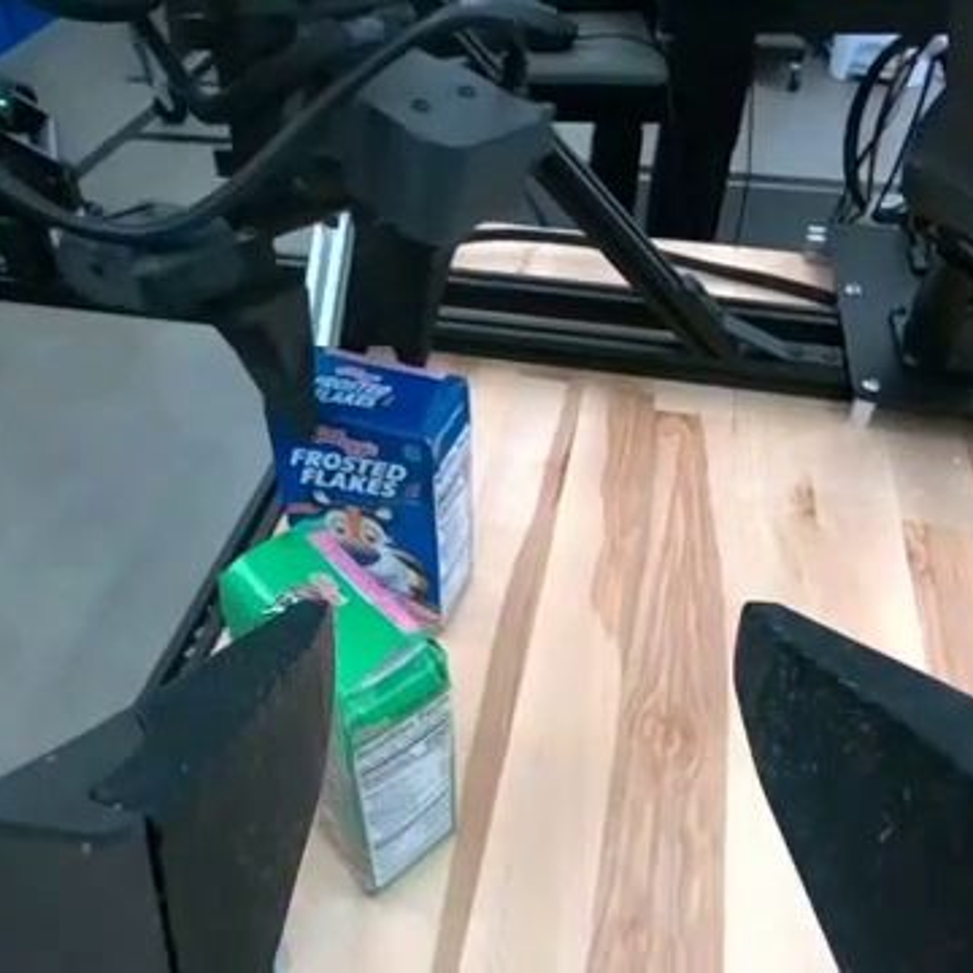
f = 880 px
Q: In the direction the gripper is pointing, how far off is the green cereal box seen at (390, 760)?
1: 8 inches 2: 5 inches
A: 2
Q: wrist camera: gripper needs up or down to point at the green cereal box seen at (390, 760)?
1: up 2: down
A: 2
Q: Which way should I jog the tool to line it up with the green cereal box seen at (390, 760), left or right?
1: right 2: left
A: 2
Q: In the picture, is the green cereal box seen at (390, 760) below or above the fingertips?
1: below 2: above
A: 1
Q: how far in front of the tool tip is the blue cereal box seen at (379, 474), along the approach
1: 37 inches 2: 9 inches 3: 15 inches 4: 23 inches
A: 2
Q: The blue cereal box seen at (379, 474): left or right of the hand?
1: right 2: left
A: 2
